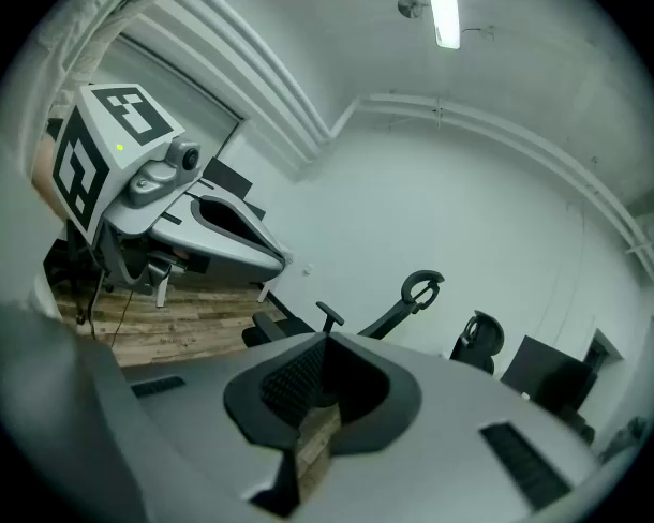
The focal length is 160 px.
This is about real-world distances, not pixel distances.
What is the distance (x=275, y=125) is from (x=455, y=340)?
2.872 metres

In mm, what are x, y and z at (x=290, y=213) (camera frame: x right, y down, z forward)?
(-509, -657, 2138)

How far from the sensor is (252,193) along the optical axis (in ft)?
6.071

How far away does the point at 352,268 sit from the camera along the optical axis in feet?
5.473

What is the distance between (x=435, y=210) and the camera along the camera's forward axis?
4.500 feet

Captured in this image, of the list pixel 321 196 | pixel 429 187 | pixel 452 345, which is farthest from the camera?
pixel 321 196

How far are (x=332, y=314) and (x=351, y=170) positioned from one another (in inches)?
67.53

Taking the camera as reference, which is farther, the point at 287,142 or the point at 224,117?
the point at 287,142

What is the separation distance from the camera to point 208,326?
1101mm

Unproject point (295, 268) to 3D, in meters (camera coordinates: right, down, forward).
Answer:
(-0.389, 0.087, 1.967)

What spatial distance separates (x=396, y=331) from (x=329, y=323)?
0.752m

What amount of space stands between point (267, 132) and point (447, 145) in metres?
2.110

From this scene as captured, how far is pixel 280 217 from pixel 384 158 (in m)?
1.577

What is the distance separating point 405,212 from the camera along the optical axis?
1.501 metres

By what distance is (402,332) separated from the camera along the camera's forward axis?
1352mm

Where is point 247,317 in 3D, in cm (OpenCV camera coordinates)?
(-80.1, 57.2, 148.8)

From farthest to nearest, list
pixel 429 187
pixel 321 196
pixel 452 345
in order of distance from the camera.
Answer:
pixel 321 196 > pixel 429 187 > pixel 452 345

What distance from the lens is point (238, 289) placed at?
5.881 feet

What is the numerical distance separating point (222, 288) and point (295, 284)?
0.848m

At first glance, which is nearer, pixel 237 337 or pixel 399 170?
pixel 237 337

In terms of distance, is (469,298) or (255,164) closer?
(469,298)

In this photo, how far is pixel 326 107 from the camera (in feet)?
4.823

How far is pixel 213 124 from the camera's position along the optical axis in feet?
3.918
